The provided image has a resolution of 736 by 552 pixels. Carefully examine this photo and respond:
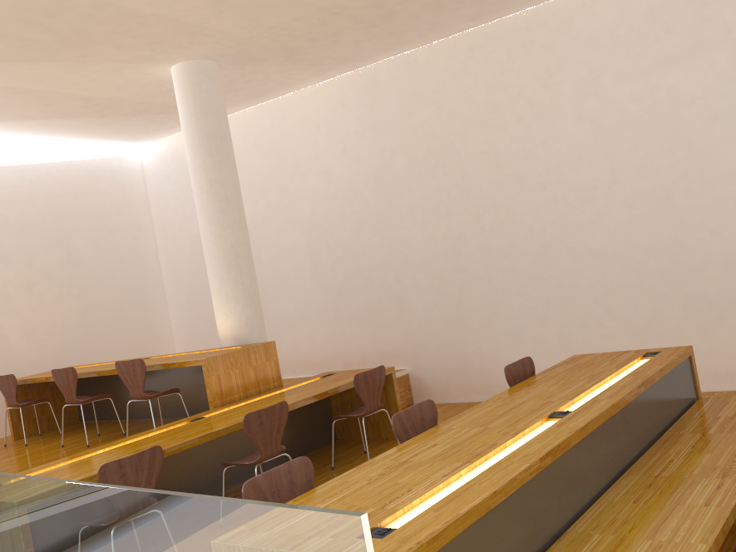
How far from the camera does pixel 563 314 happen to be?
6.48m

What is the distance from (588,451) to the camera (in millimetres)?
3096

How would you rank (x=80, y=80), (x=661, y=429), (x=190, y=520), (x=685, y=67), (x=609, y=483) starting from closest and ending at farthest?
(x=190, y=520), (x=609, y=483), (x=661, y=429), (x=685, y=67), (x=80, y=80)

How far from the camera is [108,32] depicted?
568cm

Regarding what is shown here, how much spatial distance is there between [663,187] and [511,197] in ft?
4.31

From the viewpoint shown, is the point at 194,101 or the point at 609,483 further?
the point at 194,101

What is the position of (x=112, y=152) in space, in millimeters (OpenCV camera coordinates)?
(-3325, -1608, 9586)

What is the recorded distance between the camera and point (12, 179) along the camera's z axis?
329 inches

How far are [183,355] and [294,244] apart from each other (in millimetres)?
2294

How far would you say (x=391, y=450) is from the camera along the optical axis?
3.24m

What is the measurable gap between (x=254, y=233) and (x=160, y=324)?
205cm

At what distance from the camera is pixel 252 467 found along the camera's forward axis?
5.69 meters

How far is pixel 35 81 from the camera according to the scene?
6.51 m

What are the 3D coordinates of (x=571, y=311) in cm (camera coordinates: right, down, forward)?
(178, 31, 644)

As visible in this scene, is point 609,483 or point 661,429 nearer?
point 609,483

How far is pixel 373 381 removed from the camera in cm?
545

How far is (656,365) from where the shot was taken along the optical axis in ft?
13.4

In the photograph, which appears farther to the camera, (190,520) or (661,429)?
(661,429)

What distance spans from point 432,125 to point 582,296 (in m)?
2.15

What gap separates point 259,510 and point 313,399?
3.11 m

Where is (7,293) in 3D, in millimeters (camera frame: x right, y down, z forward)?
(-3974, 188, 8134)

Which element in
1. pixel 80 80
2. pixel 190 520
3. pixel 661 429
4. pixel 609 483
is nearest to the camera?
pixel 190 520

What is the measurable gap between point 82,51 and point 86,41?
0.20 m
